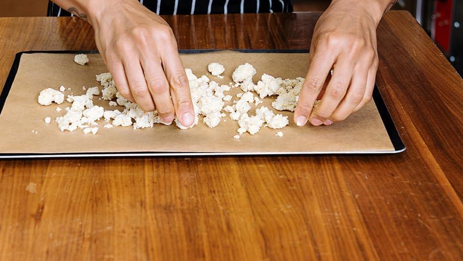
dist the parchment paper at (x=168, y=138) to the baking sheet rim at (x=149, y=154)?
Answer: 1.8 in
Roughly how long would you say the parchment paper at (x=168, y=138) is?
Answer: 17.0 in
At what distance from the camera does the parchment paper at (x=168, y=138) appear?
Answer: 46.9 in
